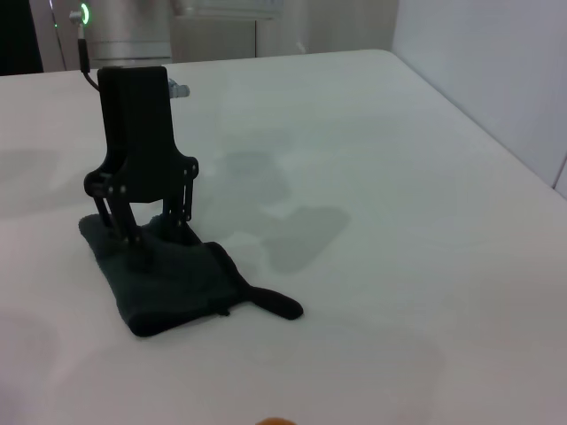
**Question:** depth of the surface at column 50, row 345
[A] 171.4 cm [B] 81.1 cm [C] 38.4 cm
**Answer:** C

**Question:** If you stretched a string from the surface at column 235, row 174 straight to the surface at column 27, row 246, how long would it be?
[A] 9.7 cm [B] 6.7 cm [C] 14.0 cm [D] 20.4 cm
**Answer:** D

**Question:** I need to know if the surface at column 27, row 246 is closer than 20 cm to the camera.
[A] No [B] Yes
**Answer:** A

